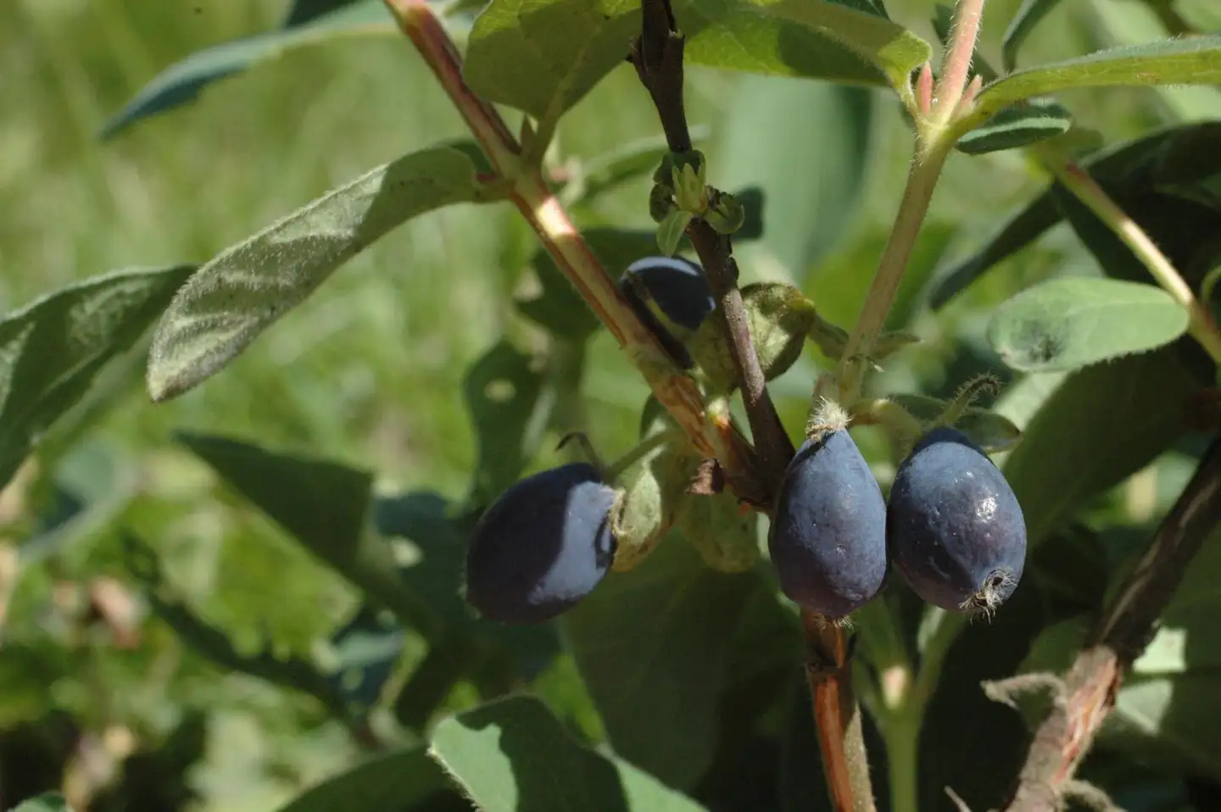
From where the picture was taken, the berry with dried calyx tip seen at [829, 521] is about 14 centimeters away.
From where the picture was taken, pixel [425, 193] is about 16 centimeters away.
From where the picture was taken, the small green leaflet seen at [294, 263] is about 15 centimeters away.
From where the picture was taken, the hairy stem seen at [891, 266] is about 15 centimeters away.
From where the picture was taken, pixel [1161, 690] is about 20 centimeters away.
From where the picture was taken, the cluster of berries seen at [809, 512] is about 14 centimeters away.
